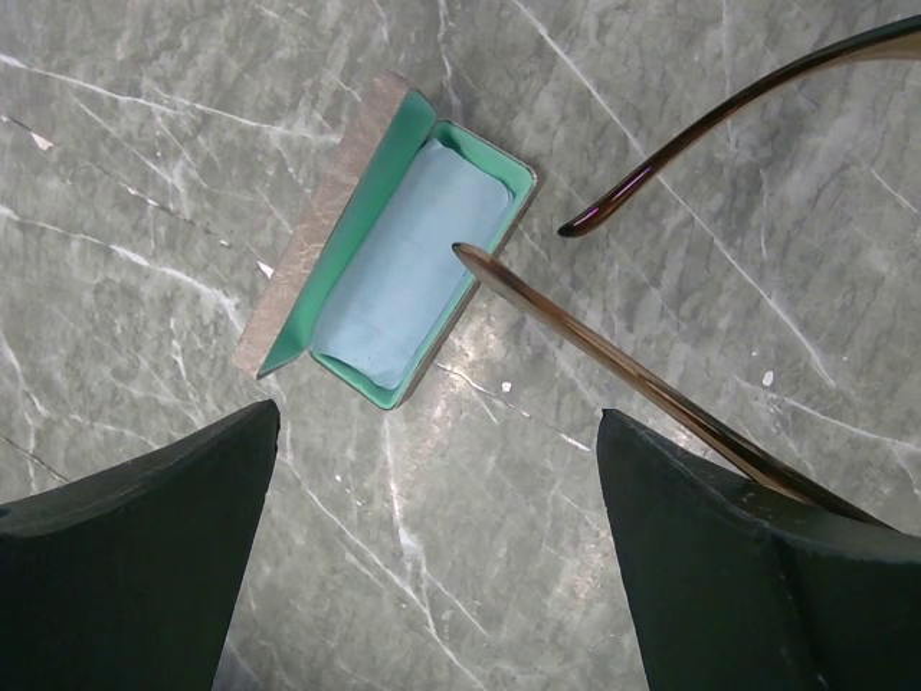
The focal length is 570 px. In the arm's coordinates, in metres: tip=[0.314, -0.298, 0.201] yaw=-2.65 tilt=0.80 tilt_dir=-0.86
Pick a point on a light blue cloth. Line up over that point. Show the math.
Light blue cloth: pixel (400, 279)
Where the gripper would land: (520, 347)
Gap right in the picture ≈ -0.070 m
Gap up in the picture ≈ 0.039 m
Picture right, in the arm's axes = (cos(yaw), sin(yaw)) = (cos(-2.65), sin(-2.65)) = (-0.882, -0.472)
Picture up, in the arm's axes = (-sin(yaw), cos(yaw)) = (0.472, -0.882)
Move = gap right * picture right + gap up * picture up = -0.070 * (-0.882, -0.472) + 0.039 * (0.472, -0.882) = (0.080, -0.001) m
Target = tip + move = (0.314, -0.298) + (0.080, -0.001) = (0.394, -0.299) m
Length of the move = sqrt(0.080^2 + (-0.001)^2) = 0.080 m
Lined up before the move (within 0.02 m)? 0.080 >= 0.02, so no
